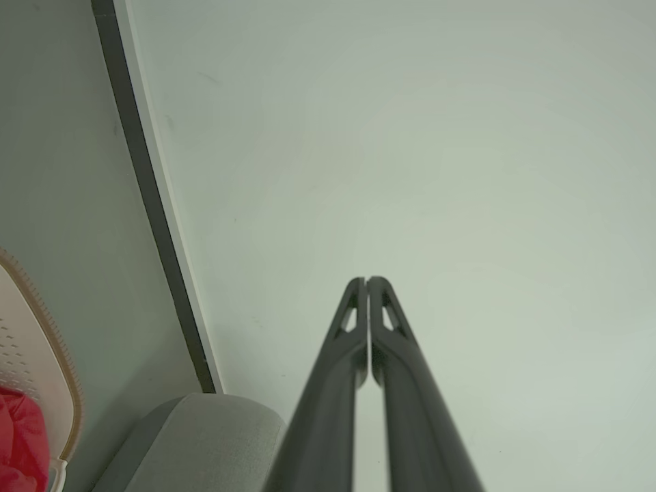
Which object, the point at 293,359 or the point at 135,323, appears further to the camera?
the point at 293,359

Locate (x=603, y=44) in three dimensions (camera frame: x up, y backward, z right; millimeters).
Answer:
(357, -537, 482)

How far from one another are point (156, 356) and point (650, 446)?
152.6 centimetres

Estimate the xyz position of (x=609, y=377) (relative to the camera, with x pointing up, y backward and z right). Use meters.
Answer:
(-0.370, -0.831, 0.792)

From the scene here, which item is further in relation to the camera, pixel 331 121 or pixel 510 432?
pixel 510 432

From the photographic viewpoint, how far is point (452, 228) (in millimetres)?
715

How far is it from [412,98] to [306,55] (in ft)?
0.677

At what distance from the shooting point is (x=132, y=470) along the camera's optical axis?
593mm

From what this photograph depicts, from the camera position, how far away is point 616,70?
548 mm

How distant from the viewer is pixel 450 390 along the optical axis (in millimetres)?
914

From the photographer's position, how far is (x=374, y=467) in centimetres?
107.3

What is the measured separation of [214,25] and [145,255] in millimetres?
490

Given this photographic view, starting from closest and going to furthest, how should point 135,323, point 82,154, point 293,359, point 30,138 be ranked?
point 30,138 → point 82,154 → point 135,323 → point 293,359

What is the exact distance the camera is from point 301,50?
24.06 inches

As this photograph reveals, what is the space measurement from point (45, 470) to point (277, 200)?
1.794ft

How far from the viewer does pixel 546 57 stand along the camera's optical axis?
0.560 metres

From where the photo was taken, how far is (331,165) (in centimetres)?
69.0

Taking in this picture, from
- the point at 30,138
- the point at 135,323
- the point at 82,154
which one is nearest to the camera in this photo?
the point at 30,138

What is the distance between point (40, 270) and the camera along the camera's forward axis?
0.534 metres

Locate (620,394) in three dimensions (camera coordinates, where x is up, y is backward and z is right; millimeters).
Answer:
(-435, -853, 854)

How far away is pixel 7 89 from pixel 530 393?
1.279 m

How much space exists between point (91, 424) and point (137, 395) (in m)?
0.129

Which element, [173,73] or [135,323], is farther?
[135,323]
